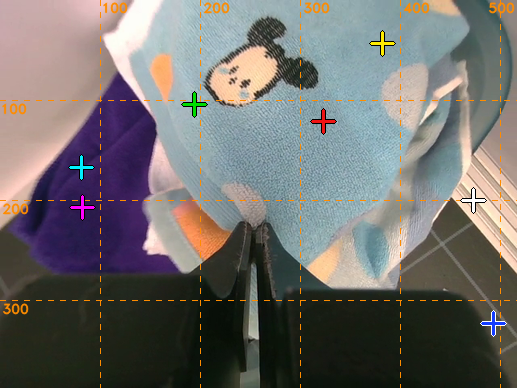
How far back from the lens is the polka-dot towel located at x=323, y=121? Around 5.9in.
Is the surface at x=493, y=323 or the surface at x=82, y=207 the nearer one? The surface at x=82, y=207, I think.
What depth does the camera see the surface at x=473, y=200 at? 11.3in.
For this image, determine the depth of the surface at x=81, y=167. The depth is 9.8in.
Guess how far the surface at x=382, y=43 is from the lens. Around 6.4in.
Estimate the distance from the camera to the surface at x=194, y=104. It's roughly 6.0in from the lens.
